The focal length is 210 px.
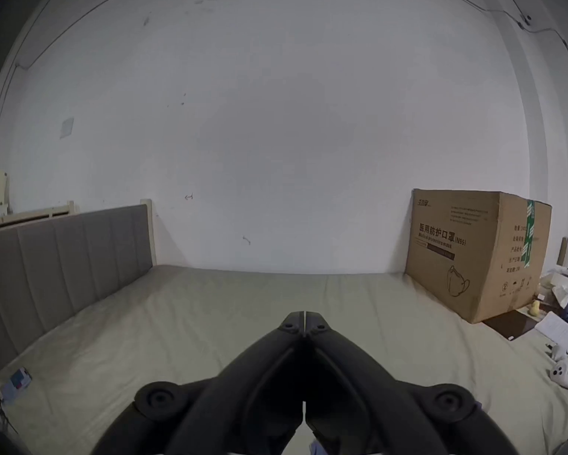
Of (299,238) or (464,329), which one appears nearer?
(464,329)

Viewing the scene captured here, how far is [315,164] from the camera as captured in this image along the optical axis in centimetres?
104.6

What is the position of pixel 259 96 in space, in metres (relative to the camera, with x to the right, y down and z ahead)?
(-0.149, -0.699, 0.991)

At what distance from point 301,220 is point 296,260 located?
0.719ft

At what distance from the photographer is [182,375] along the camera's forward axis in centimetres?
39.1

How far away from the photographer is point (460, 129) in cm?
94.7

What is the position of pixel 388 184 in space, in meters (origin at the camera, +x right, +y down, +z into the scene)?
(0.573, -0.239, 1.046)

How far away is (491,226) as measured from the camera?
47.8 cm

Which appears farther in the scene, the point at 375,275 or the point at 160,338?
the point at 375,275

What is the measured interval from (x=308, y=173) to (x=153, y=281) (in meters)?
0.953

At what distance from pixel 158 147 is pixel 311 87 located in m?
0.926

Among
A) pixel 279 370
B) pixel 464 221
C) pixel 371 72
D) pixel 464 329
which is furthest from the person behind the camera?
pixel 371 72

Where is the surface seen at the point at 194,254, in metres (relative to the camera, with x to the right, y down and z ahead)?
(-0.514, 0.157, 1.144)

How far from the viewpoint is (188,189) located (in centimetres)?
108.8

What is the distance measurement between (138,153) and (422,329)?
1.649 meters

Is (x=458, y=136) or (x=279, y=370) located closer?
(x=279, y=370)

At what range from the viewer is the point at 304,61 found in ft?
3.093

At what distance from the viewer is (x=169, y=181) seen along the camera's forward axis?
108.2cm

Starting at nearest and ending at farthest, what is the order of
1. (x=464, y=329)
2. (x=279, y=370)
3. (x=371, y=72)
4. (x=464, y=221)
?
(x=279, y=370), (x=464, y=329), (x=464, y=221), (x=371, y=72)

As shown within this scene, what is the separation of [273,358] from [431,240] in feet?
3.519

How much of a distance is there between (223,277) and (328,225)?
60.4 centimetres

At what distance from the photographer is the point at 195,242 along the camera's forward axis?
1133mm

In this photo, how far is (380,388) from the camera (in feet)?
0.159
